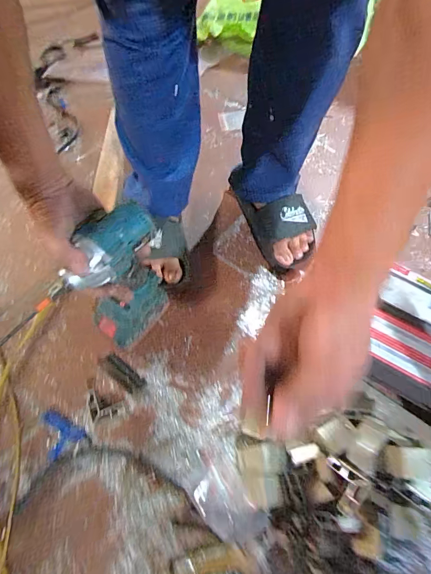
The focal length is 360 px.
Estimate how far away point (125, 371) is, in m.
0.575
